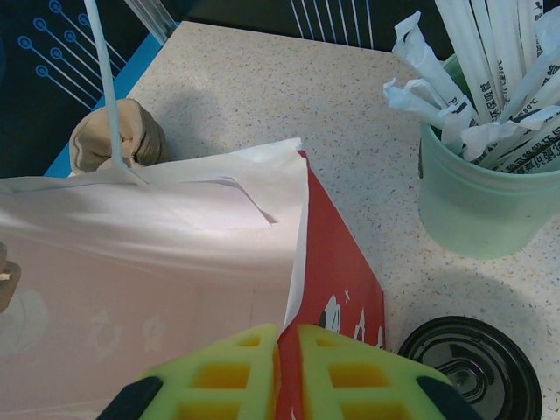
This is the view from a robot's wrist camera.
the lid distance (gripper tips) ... 22.4cm
